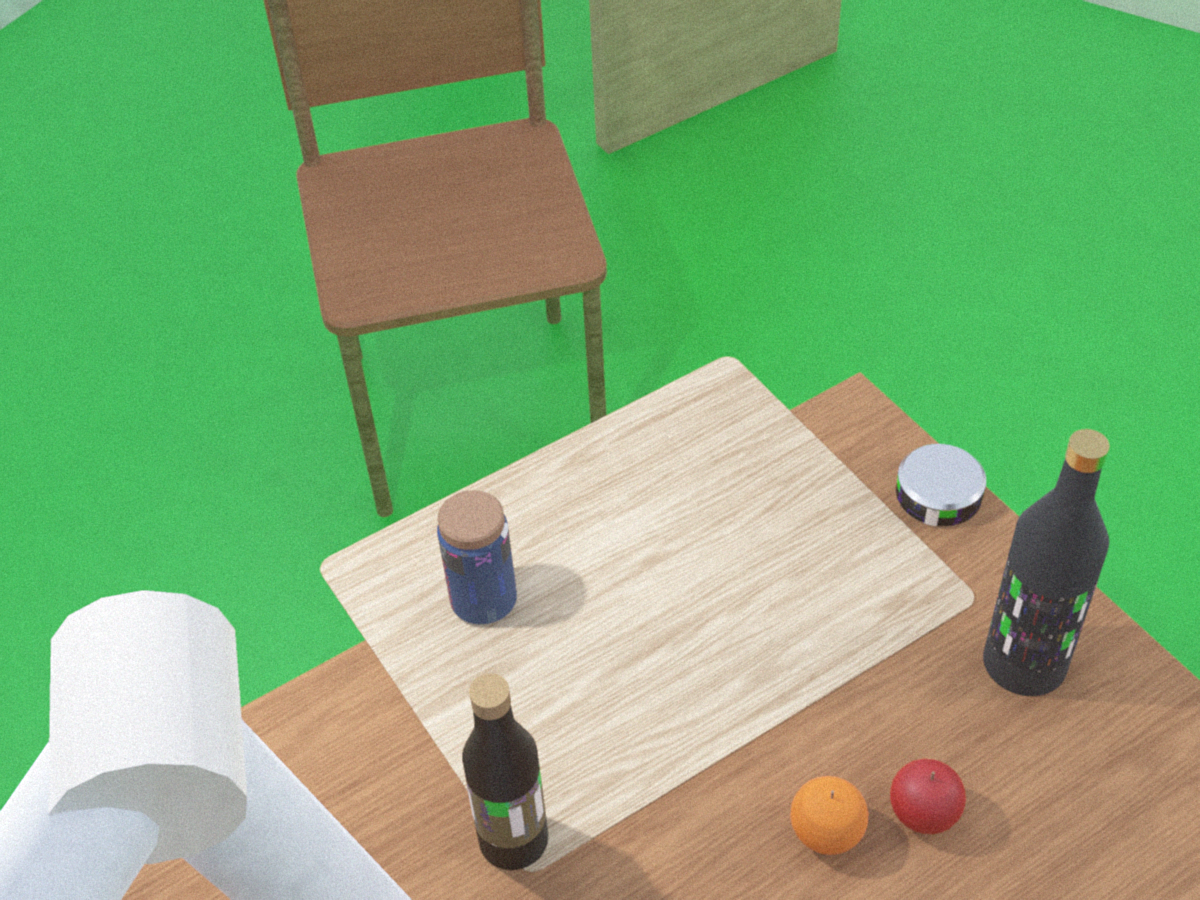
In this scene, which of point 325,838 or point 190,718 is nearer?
point 190,718

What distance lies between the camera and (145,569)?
8.679ft

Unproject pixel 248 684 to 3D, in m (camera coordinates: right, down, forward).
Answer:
(-0.552, 0.368, 2.488)

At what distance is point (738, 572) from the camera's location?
1.525m

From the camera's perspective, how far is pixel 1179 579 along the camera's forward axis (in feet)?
8.377

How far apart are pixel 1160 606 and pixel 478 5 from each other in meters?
1.433

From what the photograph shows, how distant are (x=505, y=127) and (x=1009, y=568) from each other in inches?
60.78

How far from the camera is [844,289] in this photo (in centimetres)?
302.7

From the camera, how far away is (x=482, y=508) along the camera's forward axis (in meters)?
1.420

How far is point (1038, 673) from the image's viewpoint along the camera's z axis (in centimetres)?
139.7

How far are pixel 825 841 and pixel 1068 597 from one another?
284 mm

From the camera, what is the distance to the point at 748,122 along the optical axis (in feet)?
11.075

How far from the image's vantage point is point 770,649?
4.809 feet

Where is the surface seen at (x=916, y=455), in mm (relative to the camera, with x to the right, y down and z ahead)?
(314, 5, 1571)

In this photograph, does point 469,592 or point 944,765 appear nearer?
point 944,765

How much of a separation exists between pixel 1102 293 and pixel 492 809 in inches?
82.88

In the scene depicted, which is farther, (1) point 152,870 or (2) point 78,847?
(1) point 152,870
